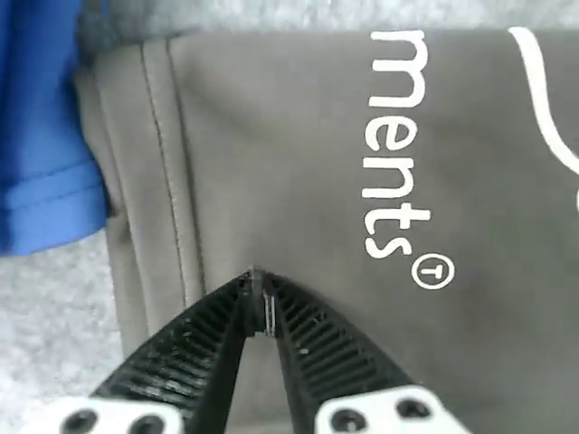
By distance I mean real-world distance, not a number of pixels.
### Quick check: how far is the spot at (33, 338) from the spot at (78, 200)?
6.2 cm.

### In this picture, how far from the camera is the spot at (41, 381)?
13.9 cm.

### How far does the spot at (567, 155) lie from the point of view of this shot?
12.0 cm.

### Let me know whether the spot at (78, 200) is farther from the camera than 7.3 cm. Answer yes or no.
Yes.

### Can you estimate how far the spot at (189, 245) is from the spot at (41, 381)?
7.4 cm.

